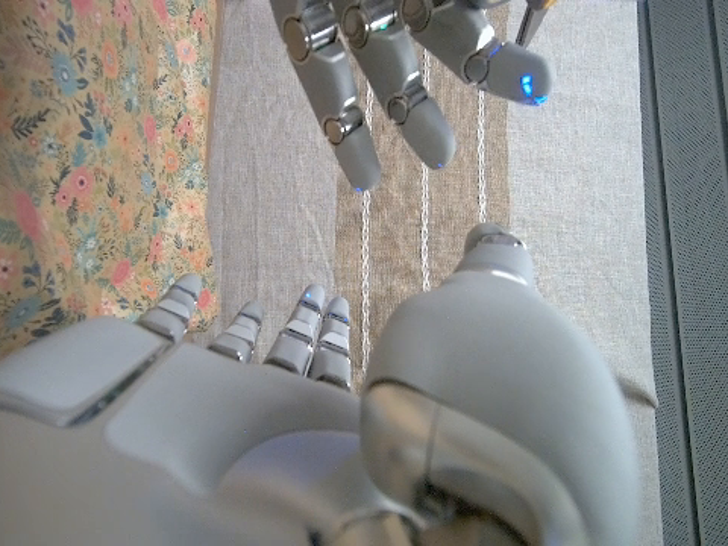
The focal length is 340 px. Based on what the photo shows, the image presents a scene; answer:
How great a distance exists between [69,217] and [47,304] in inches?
2.40

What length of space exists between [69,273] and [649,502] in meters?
0.89

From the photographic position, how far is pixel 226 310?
0.54m

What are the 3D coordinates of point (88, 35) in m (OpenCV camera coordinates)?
(-0.160, -0.128, 0.183)

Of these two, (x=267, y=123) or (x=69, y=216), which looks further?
(x=267, y=123)

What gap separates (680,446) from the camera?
1.26m

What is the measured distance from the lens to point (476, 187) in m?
0.66

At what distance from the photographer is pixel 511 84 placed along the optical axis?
0.14m

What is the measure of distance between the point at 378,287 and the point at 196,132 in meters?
0.35

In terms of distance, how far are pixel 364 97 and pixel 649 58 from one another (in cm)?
139.6

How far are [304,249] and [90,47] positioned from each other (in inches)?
16.05

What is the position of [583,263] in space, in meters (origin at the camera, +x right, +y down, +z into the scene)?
(0.400, -0.015, 0.677)

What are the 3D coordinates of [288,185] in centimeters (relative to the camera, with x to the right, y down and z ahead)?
(-13.6, -14.3, 59.2)

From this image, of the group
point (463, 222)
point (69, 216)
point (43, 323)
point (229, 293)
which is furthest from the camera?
point (463, 222)

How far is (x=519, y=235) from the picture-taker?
25.96 inches

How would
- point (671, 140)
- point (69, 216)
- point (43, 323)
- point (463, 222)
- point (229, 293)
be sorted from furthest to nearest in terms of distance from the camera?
point (671, 140)
point (463, 222)
point (229, 293)
point (69, 216)
point (43, 323)

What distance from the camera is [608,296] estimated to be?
67.7 cm

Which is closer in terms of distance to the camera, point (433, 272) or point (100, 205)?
point (100, 205)

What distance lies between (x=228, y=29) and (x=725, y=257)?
5.030 feet

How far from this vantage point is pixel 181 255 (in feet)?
1.10

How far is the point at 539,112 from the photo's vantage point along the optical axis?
2.313 feet

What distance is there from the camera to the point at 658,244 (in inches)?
52.82
